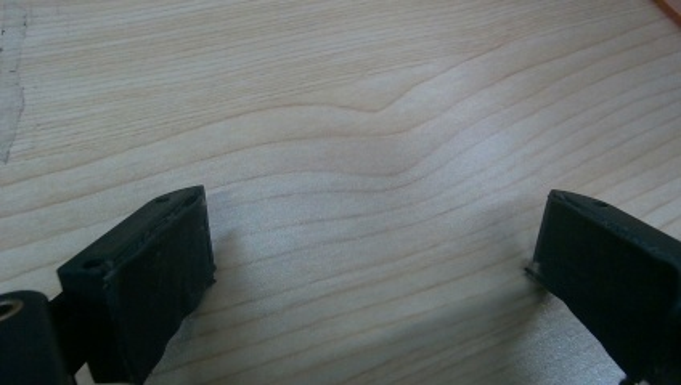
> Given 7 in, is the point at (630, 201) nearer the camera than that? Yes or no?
yes
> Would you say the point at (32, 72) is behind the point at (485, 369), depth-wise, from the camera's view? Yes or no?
yes
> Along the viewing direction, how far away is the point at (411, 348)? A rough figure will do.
4 in
